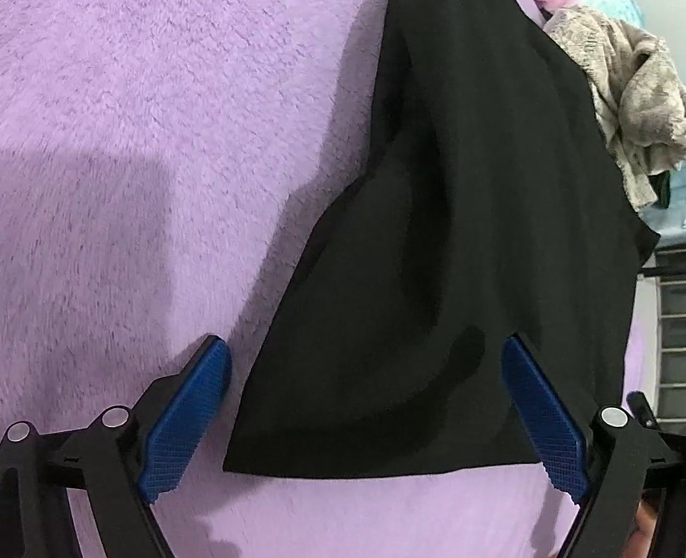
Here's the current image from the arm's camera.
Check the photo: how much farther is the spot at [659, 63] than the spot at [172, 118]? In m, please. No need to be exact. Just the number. 0.21
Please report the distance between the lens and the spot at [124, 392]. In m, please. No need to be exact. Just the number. 0.09
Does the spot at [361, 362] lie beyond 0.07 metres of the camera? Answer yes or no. yes
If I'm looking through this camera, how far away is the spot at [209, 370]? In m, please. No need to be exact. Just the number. 0.10
